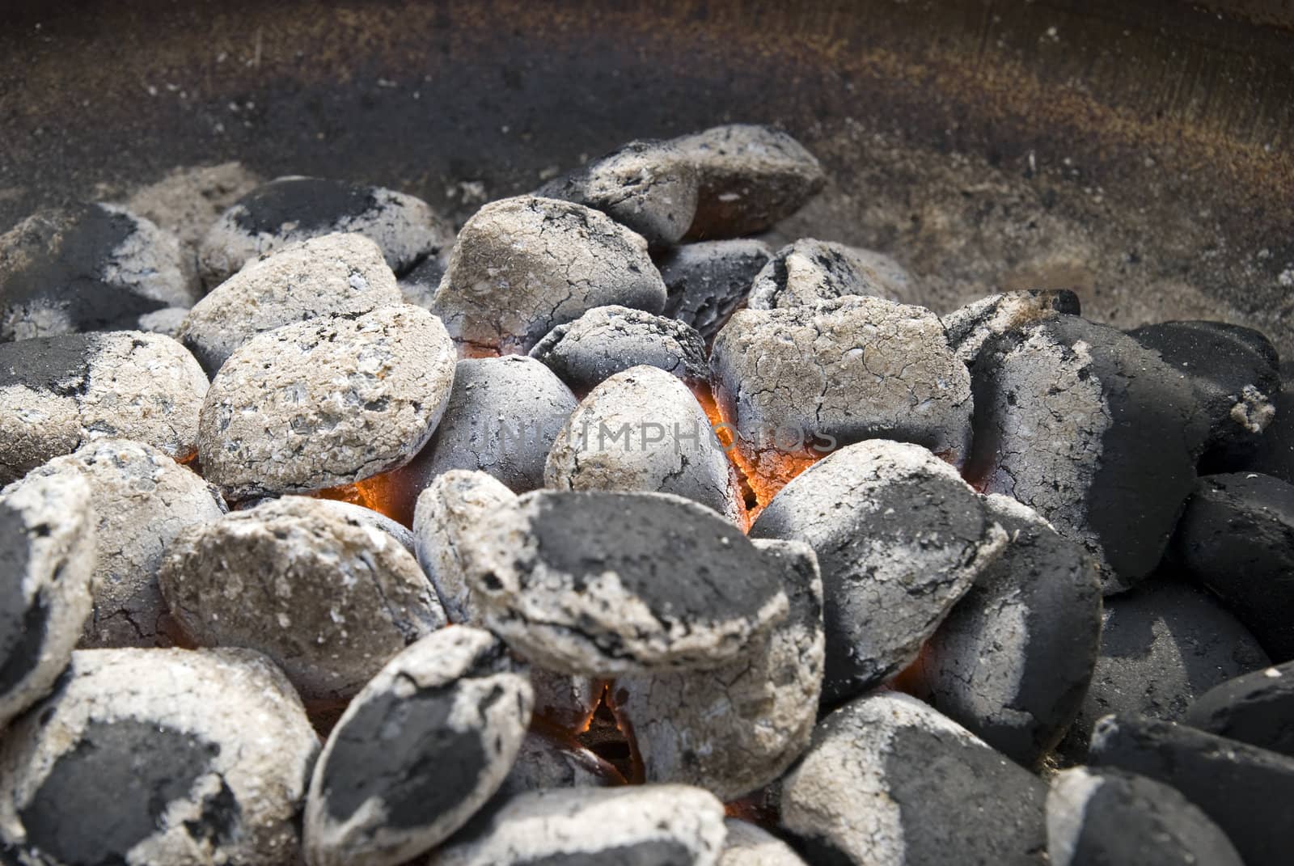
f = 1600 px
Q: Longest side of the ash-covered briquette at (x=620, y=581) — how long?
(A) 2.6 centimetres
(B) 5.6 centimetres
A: B
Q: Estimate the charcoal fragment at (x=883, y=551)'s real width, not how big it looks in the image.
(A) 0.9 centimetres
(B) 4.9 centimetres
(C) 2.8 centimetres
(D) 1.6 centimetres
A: B
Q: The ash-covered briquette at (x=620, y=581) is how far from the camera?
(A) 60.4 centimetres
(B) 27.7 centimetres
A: B
